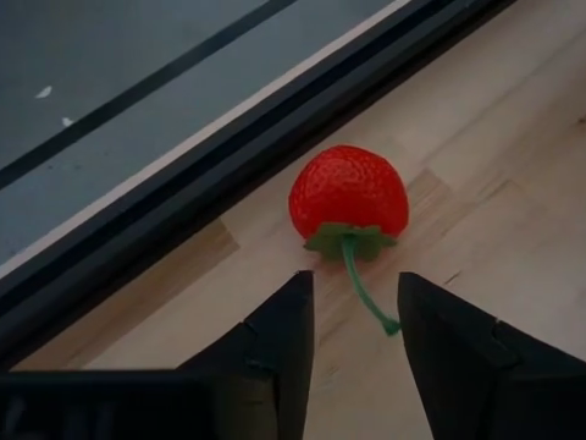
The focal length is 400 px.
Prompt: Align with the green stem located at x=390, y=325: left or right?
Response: Right.

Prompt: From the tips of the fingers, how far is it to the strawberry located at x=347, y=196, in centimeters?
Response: 3.2 cm.

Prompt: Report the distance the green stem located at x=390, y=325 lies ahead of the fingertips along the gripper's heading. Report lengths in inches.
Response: 0.7 in.

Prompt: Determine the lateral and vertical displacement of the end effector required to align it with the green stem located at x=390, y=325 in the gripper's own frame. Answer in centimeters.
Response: Right: 1.3 cm; down: 2.3 cm.

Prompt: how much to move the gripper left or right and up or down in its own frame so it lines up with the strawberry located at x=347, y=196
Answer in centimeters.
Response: Left: 0.2 cm; up: 2.1 cm.

